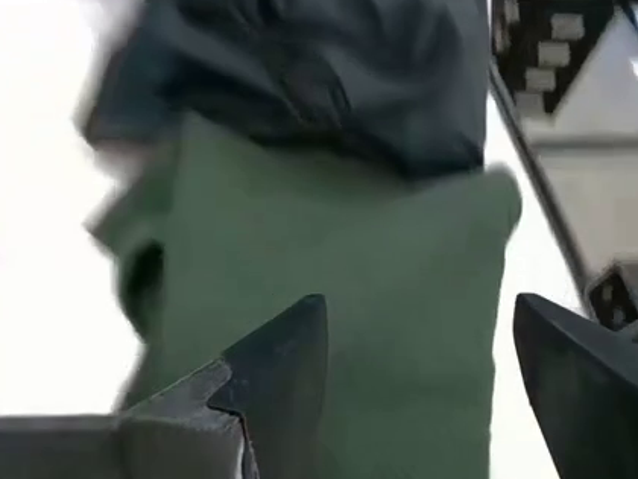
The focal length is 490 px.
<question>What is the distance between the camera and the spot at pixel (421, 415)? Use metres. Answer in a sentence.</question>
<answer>The spot at pixel (421, 415) lies at roughly 0.285 meters from the camera.</answer>
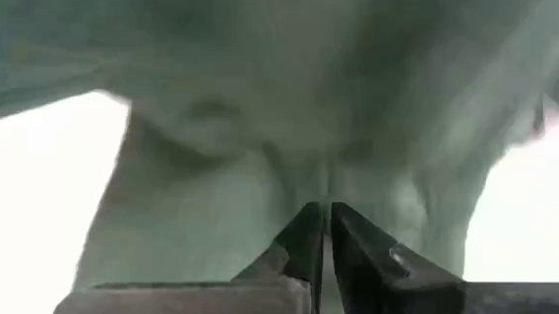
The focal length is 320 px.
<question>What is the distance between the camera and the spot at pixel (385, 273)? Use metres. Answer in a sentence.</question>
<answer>The spot at pixel (385, 273) lies at roughly 0.059 meters from the camera.</answer>
